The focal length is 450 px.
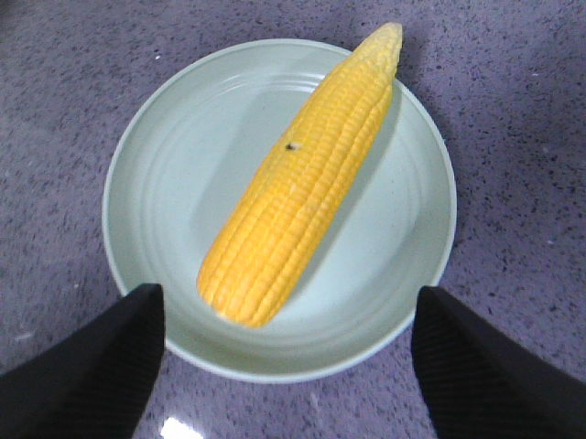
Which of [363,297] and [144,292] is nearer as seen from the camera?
[144,292]

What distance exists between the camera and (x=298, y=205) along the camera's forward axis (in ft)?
0.726

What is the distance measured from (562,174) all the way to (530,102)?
0.048 m

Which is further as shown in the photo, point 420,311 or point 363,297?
point 363,297

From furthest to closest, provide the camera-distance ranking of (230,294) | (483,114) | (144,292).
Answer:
(483,114)
(230,294)
(144,292)

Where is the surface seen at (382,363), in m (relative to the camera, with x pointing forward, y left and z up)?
(0.248, -0.047, -0.085)

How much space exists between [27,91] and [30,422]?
1.005ft

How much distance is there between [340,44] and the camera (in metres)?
0.296

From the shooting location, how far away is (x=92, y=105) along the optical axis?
30.0cm

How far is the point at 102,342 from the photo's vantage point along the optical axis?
3.36 inches

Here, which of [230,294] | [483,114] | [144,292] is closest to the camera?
[144,292]

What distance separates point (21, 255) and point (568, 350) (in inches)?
12.59

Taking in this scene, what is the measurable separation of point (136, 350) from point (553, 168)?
25.6 centimetres

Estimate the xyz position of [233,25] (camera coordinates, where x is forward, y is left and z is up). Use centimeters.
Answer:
(30.4, 4.2, 12.2)

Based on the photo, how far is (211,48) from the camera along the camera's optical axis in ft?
0.992

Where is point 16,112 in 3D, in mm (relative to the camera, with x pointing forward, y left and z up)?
(304, 186, 64)

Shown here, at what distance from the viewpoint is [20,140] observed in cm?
29.9

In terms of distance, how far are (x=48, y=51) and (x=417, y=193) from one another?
0.265 meters

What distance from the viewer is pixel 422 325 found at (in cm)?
11.5

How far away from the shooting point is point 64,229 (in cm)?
28.3

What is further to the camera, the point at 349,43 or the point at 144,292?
the point at 349,43

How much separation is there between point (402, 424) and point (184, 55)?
259 mm

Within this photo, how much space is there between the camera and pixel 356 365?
249 millimetres
